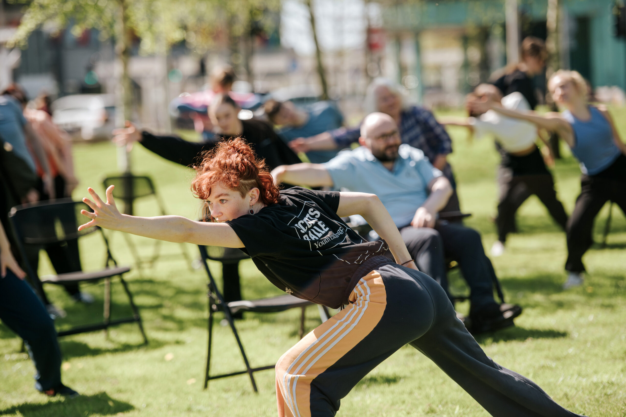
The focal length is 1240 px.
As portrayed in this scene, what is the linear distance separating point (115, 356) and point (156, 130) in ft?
151

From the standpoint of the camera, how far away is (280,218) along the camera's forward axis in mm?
4977

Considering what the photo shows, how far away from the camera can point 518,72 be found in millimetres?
17031

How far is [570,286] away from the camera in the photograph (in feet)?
37.9

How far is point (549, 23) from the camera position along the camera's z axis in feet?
90.3

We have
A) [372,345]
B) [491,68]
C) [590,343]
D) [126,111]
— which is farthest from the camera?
[491,68]

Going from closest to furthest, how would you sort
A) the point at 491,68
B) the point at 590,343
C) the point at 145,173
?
the point at 590,343
the point at 145,173
the point at 491,68

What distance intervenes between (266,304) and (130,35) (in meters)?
25.5

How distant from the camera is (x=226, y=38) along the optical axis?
2584 inches

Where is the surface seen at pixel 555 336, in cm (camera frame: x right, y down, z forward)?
(175, 93, 900)

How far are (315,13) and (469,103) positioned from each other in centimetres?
1796

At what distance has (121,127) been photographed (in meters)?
26.9

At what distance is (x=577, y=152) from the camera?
11.6m

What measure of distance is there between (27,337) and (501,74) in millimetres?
11010

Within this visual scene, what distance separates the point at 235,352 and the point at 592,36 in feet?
168

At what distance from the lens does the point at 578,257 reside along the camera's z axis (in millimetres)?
11469

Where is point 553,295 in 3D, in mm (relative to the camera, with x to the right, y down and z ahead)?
(2164, 782, 11203)

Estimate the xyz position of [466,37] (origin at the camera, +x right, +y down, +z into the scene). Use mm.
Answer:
(8170, -9073, 66125)

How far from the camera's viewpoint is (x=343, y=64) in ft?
260

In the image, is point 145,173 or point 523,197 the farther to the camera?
point 145,173

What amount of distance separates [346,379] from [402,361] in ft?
12.6

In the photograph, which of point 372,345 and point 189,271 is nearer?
point 372,345
